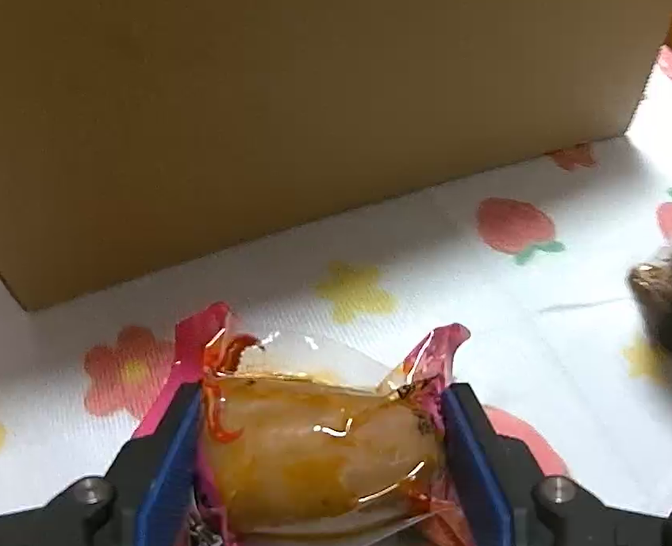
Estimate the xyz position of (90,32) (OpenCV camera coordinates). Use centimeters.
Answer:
(-5.4, -5.3, 8.9)

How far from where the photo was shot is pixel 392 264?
6.57 inches

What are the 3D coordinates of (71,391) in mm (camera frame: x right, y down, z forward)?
(-82, 37, 131)

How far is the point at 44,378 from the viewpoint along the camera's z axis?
0.439 ft

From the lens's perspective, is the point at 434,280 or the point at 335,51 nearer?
the point at 335,51

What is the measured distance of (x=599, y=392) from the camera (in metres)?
0.135

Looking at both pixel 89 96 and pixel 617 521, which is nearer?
pixel 617 521

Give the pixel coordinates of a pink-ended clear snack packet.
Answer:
(314, 458)

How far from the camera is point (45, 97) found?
95 millimetres

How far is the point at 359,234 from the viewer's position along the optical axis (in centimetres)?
17.5

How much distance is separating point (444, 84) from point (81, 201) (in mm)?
117

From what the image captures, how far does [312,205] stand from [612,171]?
0.152m

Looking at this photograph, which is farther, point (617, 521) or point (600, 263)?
point (600, 263)

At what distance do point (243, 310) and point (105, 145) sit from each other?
67 mm

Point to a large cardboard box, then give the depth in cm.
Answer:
[270,61], 11.6 cm

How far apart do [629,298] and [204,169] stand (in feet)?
0.508

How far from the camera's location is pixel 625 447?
0.123 m

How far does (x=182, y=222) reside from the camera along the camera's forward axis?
14.5 centimetres

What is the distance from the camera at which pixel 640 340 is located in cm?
14.7
